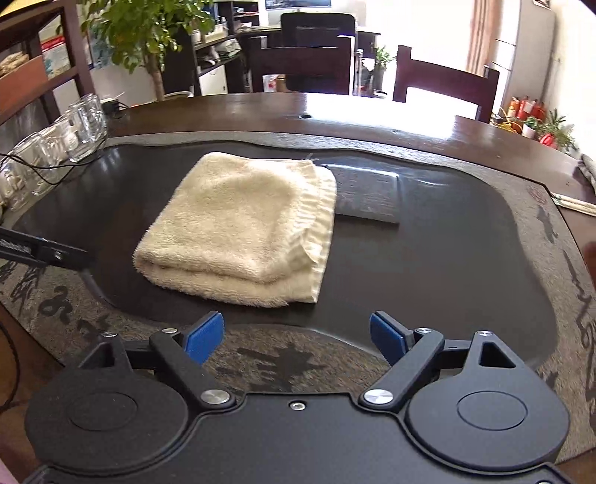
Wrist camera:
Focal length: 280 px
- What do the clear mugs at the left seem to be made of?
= Glass
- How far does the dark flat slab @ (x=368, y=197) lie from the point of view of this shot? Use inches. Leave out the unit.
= 11.9
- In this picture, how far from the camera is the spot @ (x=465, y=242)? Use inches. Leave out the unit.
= 10.1
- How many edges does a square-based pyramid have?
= Eight edges
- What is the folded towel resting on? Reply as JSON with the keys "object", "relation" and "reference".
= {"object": "folded towel", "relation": "on", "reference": "dark tea table surface"}
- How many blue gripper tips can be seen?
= Two
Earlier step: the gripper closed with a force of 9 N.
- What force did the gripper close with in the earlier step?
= 9 N
